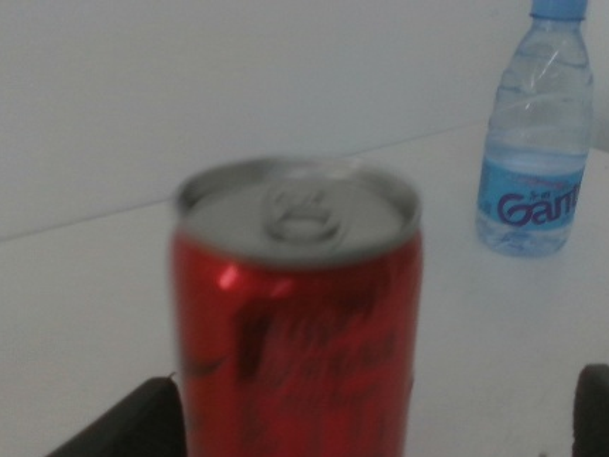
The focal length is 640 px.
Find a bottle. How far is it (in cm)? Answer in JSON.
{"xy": [540, 125], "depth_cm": 38.3}
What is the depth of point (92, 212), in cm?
47.2
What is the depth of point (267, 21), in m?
0.488
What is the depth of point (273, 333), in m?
0.215
